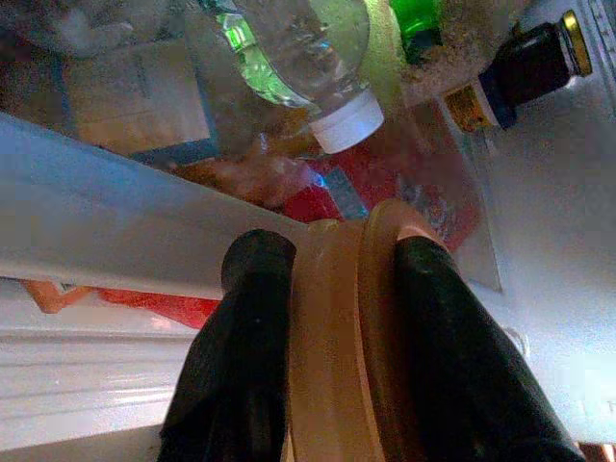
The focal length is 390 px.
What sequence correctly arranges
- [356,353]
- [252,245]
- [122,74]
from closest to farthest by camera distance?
[356,353] < [252,245] < [122,74]

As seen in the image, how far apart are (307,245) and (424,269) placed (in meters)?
0.028

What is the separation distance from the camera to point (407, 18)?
0.966 feet

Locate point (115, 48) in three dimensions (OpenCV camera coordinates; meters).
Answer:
(-0.084, -0.076, 0.167)

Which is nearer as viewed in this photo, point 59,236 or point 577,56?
point 59,236

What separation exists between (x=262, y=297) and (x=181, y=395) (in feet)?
0.066

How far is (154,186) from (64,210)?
0.023 meters

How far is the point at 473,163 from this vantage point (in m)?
0.448

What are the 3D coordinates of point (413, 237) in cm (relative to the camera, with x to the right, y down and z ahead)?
(2.4, 0.2, 9.2)

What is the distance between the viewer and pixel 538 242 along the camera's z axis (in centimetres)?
40.4

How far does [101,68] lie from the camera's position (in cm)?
16.7

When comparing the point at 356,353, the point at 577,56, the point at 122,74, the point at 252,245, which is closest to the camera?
the point at 356,353

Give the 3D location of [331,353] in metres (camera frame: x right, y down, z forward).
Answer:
(0.003, 0.023, 0.071)

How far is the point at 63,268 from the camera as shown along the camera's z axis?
0.303 ft

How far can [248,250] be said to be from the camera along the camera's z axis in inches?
3.51

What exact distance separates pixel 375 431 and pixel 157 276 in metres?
0.071

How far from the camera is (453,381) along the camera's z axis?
5.7cm

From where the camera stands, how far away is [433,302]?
0.221 feet

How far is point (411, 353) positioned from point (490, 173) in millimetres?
429

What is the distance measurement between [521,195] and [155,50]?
38.9cm

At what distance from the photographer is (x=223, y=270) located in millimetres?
97

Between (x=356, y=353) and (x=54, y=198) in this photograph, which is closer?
(x=356, y=353)

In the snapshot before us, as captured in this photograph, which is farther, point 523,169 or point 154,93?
point 523,169
